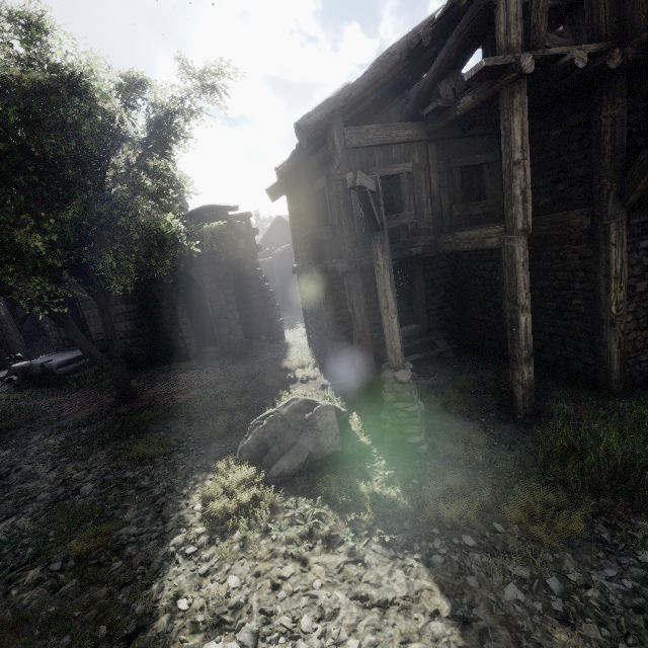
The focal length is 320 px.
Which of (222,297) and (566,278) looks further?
(222,297)

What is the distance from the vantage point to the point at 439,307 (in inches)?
448

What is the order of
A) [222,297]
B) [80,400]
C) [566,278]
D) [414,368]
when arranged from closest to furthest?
1. [566,278]
2. [414,368]
3. [80,400]
4. [222,297]

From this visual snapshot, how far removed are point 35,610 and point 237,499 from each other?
2569mm

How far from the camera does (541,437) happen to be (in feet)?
19.8

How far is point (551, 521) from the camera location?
14.3 ft

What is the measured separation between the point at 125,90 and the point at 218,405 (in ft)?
33.4

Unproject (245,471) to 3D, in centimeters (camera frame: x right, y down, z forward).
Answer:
(-141, 264, 582)

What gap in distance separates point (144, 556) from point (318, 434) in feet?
10.2

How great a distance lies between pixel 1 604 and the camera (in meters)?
4.20

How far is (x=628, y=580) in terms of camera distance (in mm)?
3629

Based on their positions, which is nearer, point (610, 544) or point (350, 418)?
point (610, 544)

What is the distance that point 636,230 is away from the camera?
673cm

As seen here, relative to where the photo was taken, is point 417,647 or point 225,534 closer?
point 417,647

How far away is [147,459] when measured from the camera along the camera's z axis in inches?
282

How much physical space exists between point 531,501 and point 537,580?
1.20m

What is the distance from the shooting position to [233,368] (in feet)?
43.3

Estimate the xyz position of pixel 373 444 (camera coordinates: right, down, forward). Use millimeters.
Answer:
(1009, 2486, 6656)

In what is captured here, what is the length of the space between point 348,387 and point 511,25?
320 inches

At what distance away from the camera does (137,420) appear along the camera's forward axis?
359 inches

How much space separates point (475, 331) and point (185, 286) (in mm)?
15418

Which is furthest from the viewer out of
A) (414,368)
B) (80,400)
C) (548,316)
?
(80,400)

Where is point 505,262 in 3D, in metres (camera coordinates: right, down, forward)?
(3.58, -1.21, 6.38)
